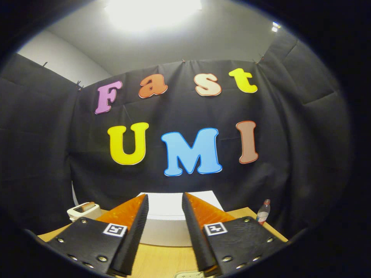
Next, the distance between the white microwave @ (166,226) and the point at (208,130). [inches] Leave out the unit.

23.2

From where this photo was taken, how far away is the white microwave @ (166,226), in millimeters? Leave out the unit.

334

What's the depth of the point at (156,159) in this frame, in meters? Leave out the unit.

0.710

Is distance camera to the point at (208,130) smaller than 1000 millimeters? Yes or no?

yes

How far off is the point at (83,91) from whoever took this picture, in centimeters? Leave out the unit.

86.5

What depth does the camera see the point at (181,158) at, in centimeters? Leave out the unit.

70.2

